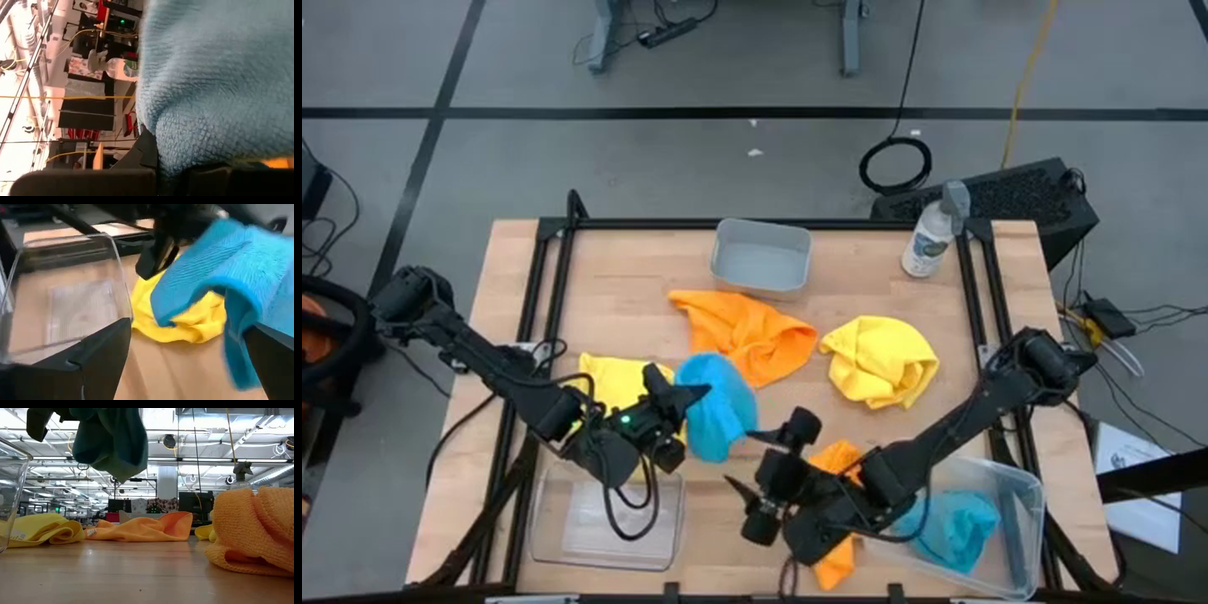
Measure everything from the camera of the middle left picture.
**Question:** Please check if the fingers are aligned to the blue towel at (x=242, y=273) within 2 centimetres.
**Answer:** no

